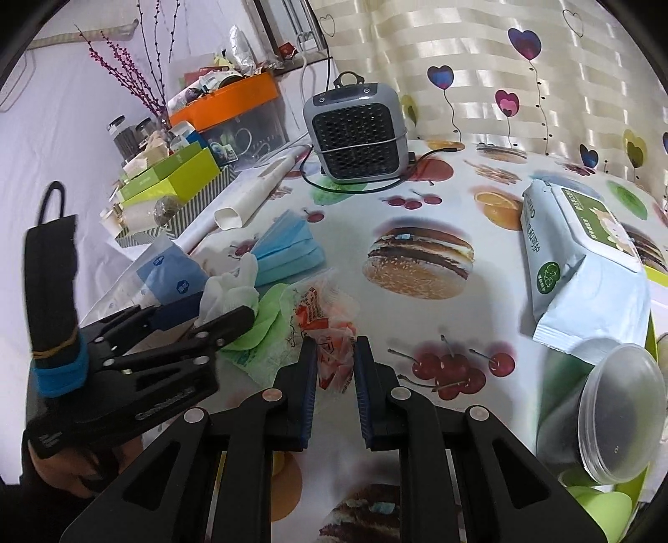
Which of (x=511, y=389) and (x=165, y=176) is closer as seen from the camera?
(x=511, y=389)

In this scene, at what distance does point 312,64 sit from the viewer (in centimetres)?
43.7

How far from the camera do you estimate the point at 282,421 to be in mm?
69

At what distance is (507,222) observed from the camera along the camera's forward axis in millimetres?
212

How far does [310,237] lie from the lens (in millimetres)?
224

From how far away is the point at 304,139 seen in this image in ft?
1.952

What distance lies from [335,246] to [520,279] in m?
0.174

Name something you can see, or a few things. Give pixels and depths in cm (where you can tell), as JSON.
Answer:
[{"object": "desk", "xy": [418, 234], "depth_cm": 23.3}, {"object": "big pale blue wipes pack", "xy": [585, 267]}, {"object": "grey mini heater", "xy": [355, 134], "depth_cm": 26.9}]

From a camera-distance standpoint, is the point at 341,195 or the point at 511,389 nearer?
the point at 511,389

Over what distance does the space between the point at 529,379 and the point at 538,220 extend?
12.0 cm

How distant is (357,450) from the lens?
12.5 cm

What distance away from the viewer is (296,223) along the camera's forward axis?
0.220 meters

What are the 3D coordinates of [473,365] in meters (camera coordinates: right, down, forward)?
(0.090, 0.054, 0.139)

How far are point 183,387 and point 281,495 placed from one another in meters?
0.091

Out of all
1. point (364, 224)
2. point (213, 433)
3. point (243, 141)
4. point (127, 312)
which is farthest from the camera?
point (243, 141)

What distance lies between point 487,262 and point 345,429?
0.169m

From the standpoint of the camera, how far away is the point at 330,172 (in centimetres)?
32.2

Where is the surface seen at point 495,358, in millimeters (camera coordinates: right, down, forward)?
(105, 50, 136)
